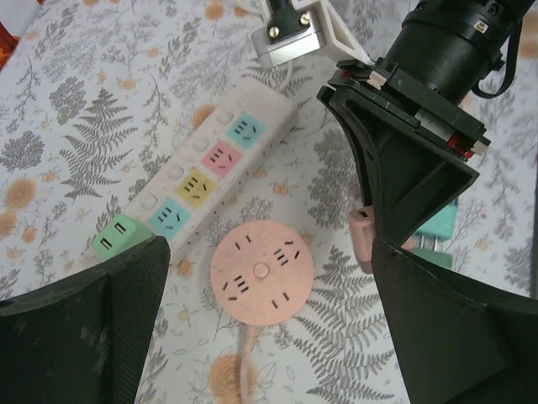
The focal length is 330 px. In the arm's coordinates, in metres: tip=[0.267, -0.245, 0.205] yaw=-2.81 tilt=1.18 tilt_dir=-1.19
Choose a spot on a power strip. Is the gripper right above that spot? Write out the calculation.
Power strip: at (187, 194)
Spot straight below the gripper: (294, 278)
Error right in the image ≈ -0.110 m
Error up in the image ≈ 0.088 m
Image right, in the arm's axes = (cos(yaw), sin(yaw)) = (cos(-2.81), sin(-2.81)) = (-0.946, -0.326)
Image up, in the arm's axes = (-sin(yaw), cos(yaw)) = (0.326, -0.946)
Move = error right × image right + error up × image up = -0.110 × (-0.946, -0.326) + 0.088 × (0.326, -0.946) = (0.133, -0.047) m
New position = tip + move = (0.267, -0.245) + (0.133, -0.047) = (0.400, -0.292) m
Length of the move = √(0.133² + (-0.047)²) = 0.141 m
Lined up (within 0.02 m)? 0.141 ≥ 0.02, so no
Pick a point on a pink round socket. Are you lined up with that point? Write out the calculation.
Pink round socket: at (262, 264)
Spot straight below the gripper: (294, 278)
Error right in the image ≈ -0.031 m
Error up in the image ≈ 0.013 m
Image right, in the arm's axes = (cos(yaw), sin(yaw)) = (cos(-2.81), sin(-2.81)) = (-0.946, -0.326)
Image up, in the arm's axes = (-sin(yaw), cos(yaw)) = (0.326, -0.946)
Move = error right × image right + error up × image up = -0.031 × (-0.946, -0.326) + 0.013 × (0.326, -0.946) = (0.034, -0.002) m
New position = tip + move = (0.267, -0.245) + (0.034, -0.002) = (0.301, -0.247) m
Length of the move = √(0.034² + (-0.002)²) = 0.034 m
Lined up (within 0.02 m)? 0.034 ≥ 0.02, so no
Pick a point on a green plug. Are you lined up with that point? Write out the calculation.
Green plug: at (123, 231)
Spot straight below the gripper: (294, 278)
Error right in the image ≈ -0.150 m
Error up in the image ≈ 0.038 m
Image right, in the arm's axes = (cos(yaw), sin(yaw)) = (cos(-2.81), sin(-2.81)) = (-0.946, -0.326)
Image up, in the arm's axes = (-sin(yaw), cos(yaw)) = (0.326, -0.946)
Move = error right × image right + error up × image up = -0.150 × (-0.946, -0.326) + 0.038 × (0.326, -0.946) = (0.154, 0.013) m
New position = tip + move = (0.267, -0.245) + (0.154, 0.013) = (0.421, -0.232) m
Length of the move = √(0.154² + 0.013²) = 0.155 m
Lined up (within 0.02 m)? 0.155 ≥ 0.02, so no
